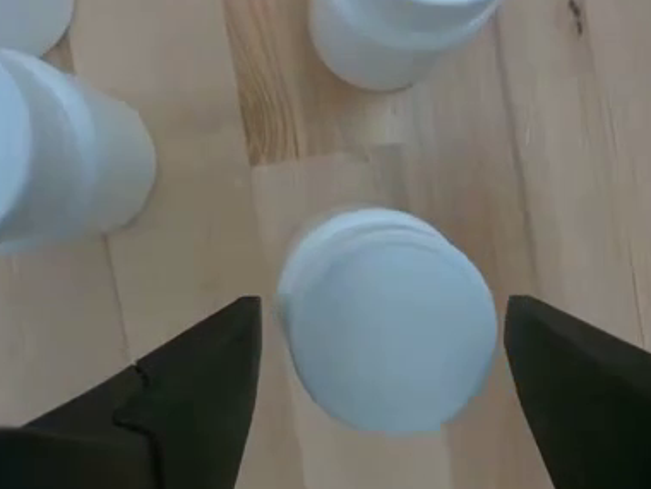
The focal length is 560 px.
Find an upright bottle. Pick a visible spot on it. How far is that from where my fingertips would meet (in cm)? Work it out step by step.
Where the fingertips would meet: pixel (384, 319), depth: about 10.9 cm
Upright bottle: pixel (386, 318), depth: about 9.3 cm
Forward = object depth - fingertip depth = 9.3 - 10.9 = -1.6 cm
Right of the fingertips: about -0.1 cm
Down from the fingertips: about -0.3 cm
Straight-line distance = sqrt(forward^2 + right^2 + down^2) = sqrt((-1.6)^2 + (-0.1)^2 + (-0.3)^2) = 1.6 cm
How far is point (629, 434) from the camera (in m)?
0.07
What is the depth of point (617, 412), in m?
0.07
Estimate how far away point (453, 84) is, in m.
0.16
